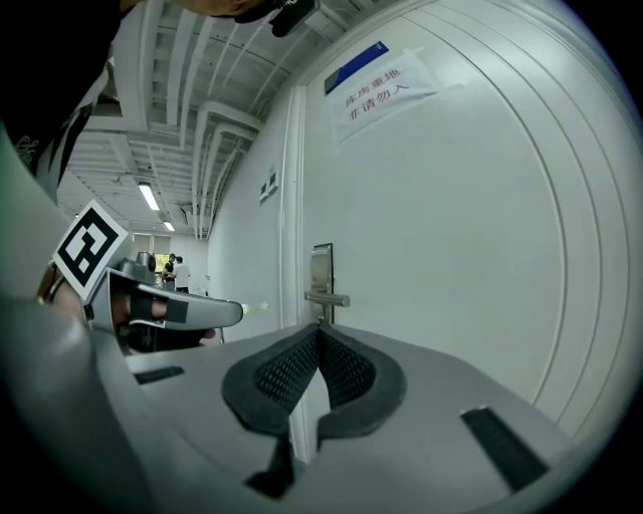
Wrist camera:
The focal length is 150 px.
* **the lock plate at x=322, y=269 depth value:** 390 mm.
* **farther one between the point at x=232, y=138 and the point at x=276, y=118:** The point at x=232, y=138.
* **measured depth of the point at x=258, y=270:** 740 mm.
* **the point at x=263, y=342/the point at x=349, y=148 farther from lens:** The point at x=349, y=148.
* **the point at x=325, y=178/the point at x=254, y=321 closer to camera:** The point at x=325, y=178.
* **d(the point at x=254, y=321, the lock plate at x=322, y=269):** 640 mm.
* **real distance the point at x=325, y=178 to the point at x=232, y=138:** 1469 mm.
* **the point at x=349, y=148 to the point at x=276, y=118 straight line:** 837 mm.
